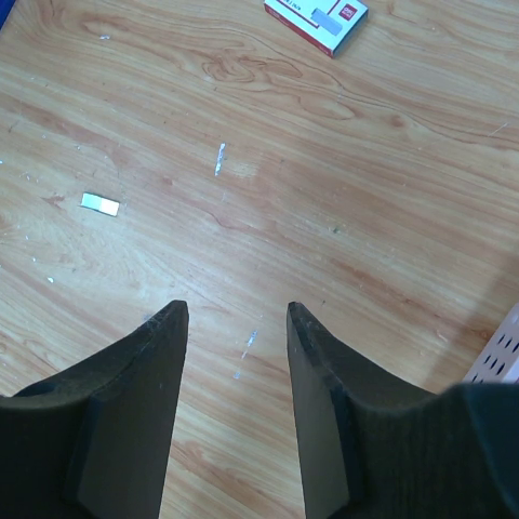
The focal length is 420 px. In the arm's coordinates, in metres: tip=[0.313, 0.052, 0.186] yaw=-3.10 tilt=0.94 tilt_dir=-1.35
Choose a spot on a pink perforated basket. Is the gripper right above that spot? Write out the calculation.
Pink perforated basket: pixel (513, 357)
Spot straight below the gripper: (301, 293)
Offset right in the image ≈ 0.123 m
Offset up in the image ≈ -0.031 m
Image right, in the arm's axes = (cos(yaw), sin(yaw)) = (cos(-3.10), sin(-3.10)) = (-0.999, -0.042)
Image up, in the arm's axes = (-sin(yaw), cos(yaw)) = (0.042, -0.999)
Move = offset right · image right + offset up · image up = 0.123 · (-0.999, -0.042) + (-0.031) · (0.042, -0.999) = (-0.124, 0.026) m
Target = tip + move = (0.313, 0.052) + (-0.124, 0.026) = (0.189, 0.078) m
Distance to move = √((-0.124)² + 0.026²) = 0.127 m
Lined up (within 0.02 m)? 0.127 ≥ 0.02, so no
